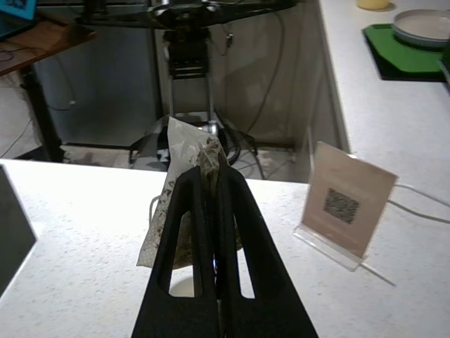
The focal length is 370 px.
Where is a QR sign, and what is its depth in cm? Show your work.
Position in the image: (339, 206)
Edges: (325, 199), (355, 214)
Size in pixels = sqrt((355 - 325)^2 + (214 - 199)^2) = 34 px
Real size ≈ 4.1 cm
Distance = focal length * real size / size in pixels = 370 * 4.1 / 34 = 44.6 cm
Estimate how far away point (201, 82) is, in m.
1.603
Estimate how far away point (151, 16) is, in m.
1.250
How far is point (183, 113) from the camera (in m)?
1.707
